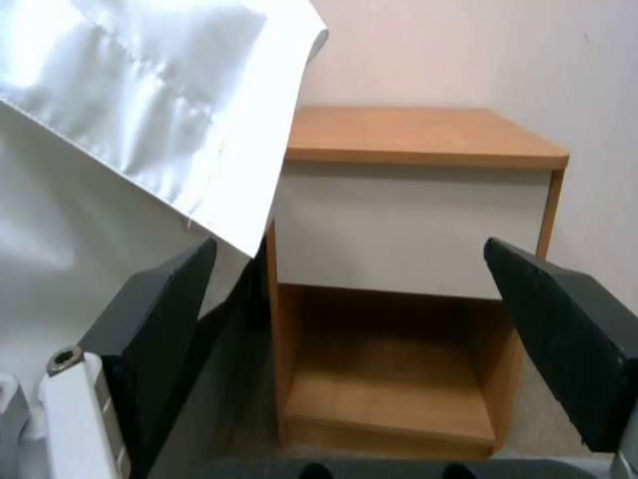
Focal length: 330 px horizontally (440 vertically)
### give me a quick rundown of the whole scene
A small wood-tone cabinet with a pale drawer front and an open compartment below stands against a light wall. Shiny white sheet-like material hangs on the left, partly in front of the cabinet. Dark gripper fingers reach in from both sides of the frame.

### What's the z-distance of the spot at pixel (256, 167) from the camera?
From the lens, the spot at pixel (256, 167) is about 0.173 metres away.

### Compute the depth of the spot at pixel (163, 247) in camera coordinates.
The spot at pixel (163, 247) is at a depth of 0.242 metres.

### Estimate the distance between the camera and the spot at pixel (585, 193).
The distance from the camera to the spot at pixel (585, 193) comes out to 0.705 metres.

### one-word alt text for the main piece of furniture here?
Nightstand

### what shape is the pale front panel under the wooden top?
It's a wide rectangle.

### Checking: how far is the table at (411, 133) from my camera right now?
The table at (411, 133) has a depth from the camera of 0.480 metres.

